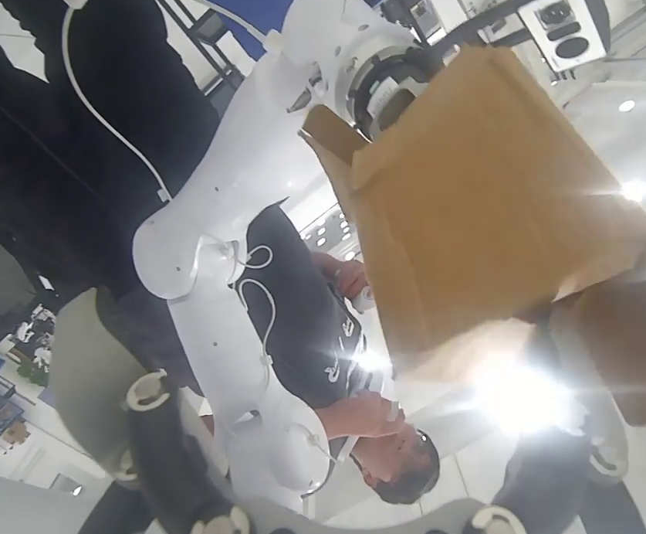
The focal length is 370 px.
So how far away from us is the carton at (486, 192) in this picture? No need to be exact.
That's 0.10 m.
Which is farther away in this picture, pixel (184, 278) or pixel (360, 116)?
Pixel (184, 278) is further.
camera to pixel (133, 62) longer than camera to pixel (471, 362)? Write 1 for yes and 0 for no.
1
I'd like the distance from the camera to pixel (418, 57). No need to be exact.
Around 0.24 m.
what is distance of pixel (109, 435) to the camera
No need to be exact.
I'd say 0.07 m.
Taking 0.05 m as the threshold, is pixel (468, 362) beyond it from the camera? Write 1 for yes and 0 for no.
1
